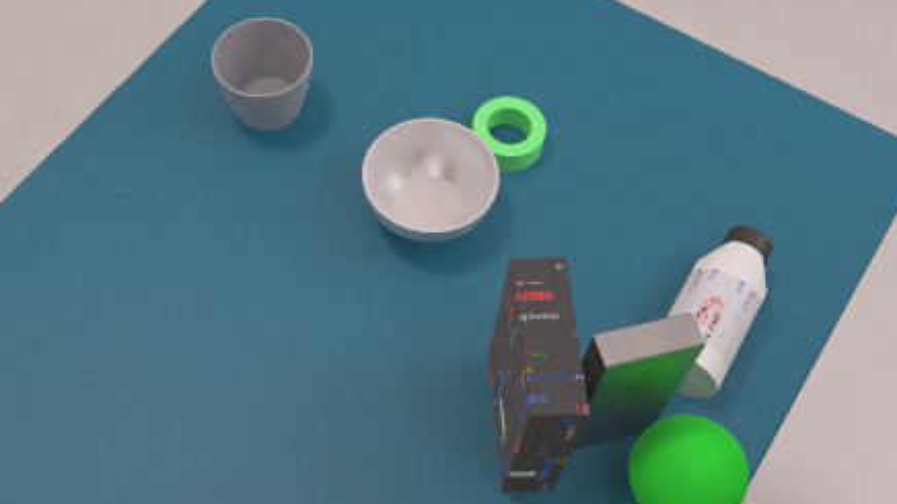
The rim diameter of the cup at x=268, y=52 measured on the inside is 67 millimeters.
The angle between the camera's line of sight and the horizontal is 60 deg.
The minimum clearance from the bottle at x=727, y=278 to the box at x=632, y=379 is 20 millimeters.
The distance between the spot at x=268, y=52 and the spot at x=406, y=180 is 142 millimeters.
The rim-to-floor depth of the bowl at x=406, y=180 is 37 millimeters.
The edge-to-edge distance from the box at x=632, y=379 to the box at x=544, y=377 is 7 millimeters.
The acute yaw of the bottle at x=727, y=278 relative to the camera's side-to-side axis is 60 deg.
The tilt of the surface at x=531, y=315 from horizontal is 0 deg.
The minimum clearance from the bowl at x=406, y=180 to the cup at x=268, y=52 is 66 millimeters.
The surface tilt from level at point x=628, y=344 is 0 deg.
